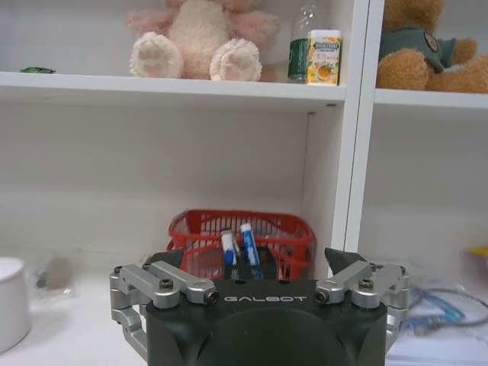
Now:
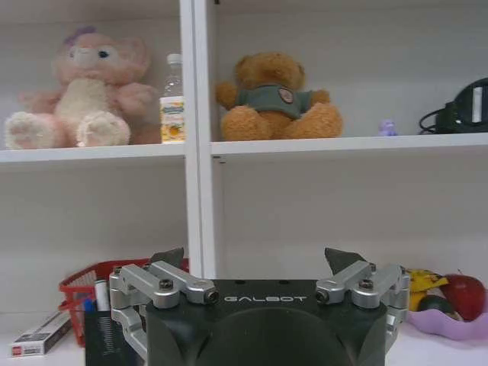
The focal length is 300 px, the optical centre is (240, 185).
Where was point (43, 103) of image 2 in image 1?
[153, 26]
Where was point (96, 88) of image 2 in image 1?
[215, 13]
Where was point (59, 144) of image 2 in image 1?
[181, 75]
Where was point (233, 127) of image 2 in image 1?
[400, 74]
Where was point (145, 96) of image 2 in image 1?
[270, 28]
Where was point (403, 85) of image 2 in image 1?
out of view
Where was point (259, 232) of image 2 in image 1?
hidden
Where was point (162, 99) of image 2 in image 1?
[311, 32]
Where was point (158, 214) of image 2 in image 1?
[252, 164]
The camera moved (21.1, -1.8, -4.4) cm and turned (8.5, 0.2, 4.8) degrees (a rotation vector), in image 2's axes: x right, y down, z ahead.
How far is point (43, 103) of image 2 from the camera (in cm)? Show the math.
In image 1: (153, 26)
Lens distortion: small
With the camera's turn undone = (153, 26) rotated by (-8.5, -0.2, -4.8) degrees = (147, 86)
Disparity in x = 147 − 43 = 104 px
Pixels from centre = 147 − 240 = -93 px
Depth = (focal length × move right − pixels from centre × move ahead) / disparity = (300 × 21.1 − (-93) × (-4.4)) / 104 = (6330 − 409.2) / 104 = 5920.8 / 104 = 56.9 cm
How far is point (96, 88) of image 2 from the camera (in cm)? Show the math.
In image 1: (215, 13)
Lens distortion: small
With the camera's turn undone = (215, 13) rotated by (-8.5, -0.2, -4.8) degrees = (204, 70)
Disparity in x = 204 − 96 = 108 px
Pixels from centre = 204 − 240 = -36 px
Depth = (focal length × move right − pixels from centre × move ahead) / disparity = (300 × 21.1 − (-36) × (-4.4)) / 108 = (6330 − 158.4) / 108 = 6171.6 / 108 = 57.1 cm
